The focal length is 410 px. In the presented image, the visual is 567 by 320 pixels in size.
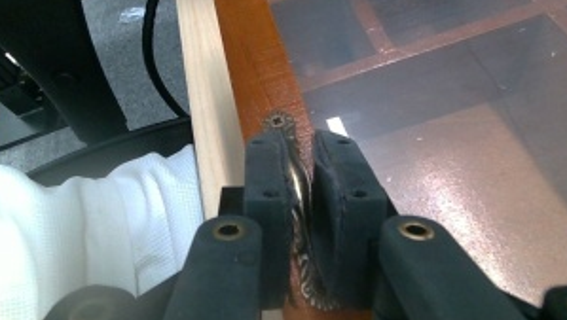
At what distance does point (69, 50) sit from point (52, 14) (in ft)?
0.139

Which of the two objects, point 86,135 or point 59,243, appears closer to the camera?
point 59,243

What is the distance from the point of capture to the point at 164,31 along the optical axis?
4.397 ft

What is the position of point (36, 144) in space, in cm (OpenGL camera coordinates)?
(-76.6, 4.7, -123.4)

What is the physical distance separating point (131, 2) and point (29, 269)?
1521mm

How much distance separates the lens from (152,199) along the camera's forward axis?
0.999ft

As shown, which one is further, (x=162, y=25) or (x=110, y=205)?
(x=162, y=25)

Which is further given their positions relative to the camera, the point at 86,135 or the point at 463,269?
the point at 86,135

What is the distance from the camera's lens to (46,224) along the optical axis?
263 millimetres

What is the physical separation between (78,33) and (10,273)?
0.782 ft

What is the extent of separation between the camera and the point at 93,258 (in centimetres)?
27.5

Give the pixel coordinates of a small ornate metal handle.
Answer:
(296, 197)

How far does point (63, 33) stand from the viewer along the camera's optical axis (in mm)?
365

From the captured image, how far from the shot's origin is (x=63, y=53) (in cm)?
38.3

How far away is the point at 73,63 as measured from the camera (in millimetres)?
395

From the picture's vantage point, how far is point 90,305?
5.5 cm

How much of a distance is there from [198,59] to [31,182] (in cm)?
15.0

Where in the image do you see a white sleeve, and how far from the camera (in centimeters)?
(2, 245), 23.8 centimeters

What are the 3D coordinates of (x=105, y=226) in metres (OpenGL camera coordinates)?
(-0.129, -0.048, -0.293)
